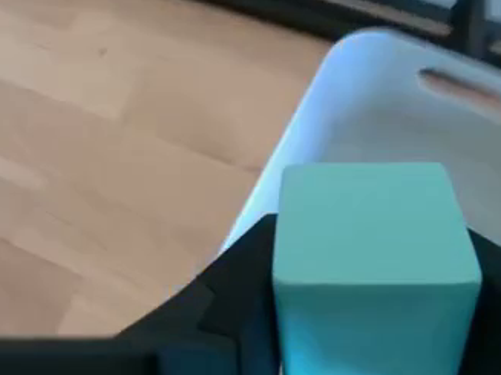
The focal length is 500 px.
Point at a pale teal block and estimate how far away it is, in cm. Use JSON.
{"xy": [376, 268], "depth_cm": 7.8}
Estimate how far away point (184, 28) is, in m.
0.333
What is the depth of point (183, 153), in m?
0.300
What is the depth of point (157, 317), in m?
0.066
